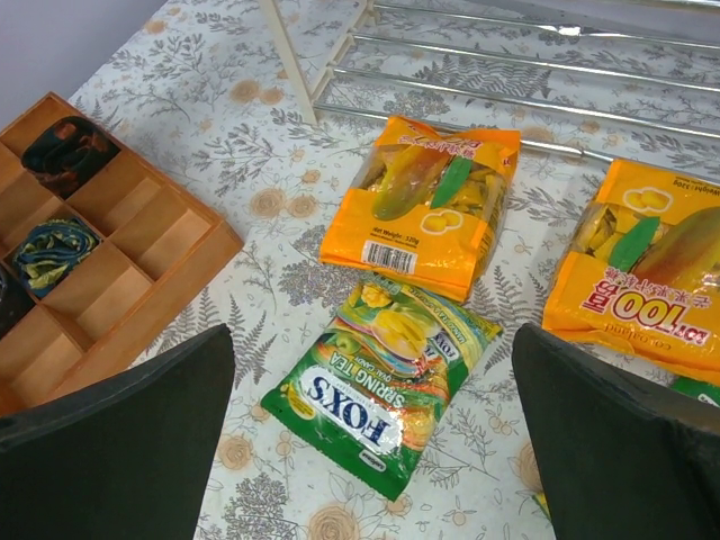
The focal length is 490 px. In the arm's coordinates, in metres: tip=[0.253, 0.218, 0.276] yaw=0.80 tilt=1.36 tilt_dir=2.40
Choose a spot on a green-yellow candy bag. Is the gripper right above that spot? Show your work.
Green-yellow candy bag: pixel (361, 398)
Where the gripper would land: (436, 454)
Error right in the image ≈ -0.056 m
Error up in the image ≈ 0.040 m
Image right, in the arm's axes = (cos(yaw), sin(yaw)) = (cos(0.80), sin(0.80)) = (0.697, 0.717)
Image up, in the arm's axes = (-sin(yaw), cos(yaw)) = (-0.717, 0.697)
Move = error right · image right + error up · image up = -0.056 · (0.697, 0.717) + 0.040 · (-0.717, 0.697) = (-0.068, -0.012) m
New position = tip + move = (0.253, 0.218) + (-0.068, -0.012) = (0.185, 0.206) m
Distance to move = √((-0.068)² + (-0.012)²) = 0.069 m
Lined up (within 0.02 m)? 0.069 ≥ 0.02, so no
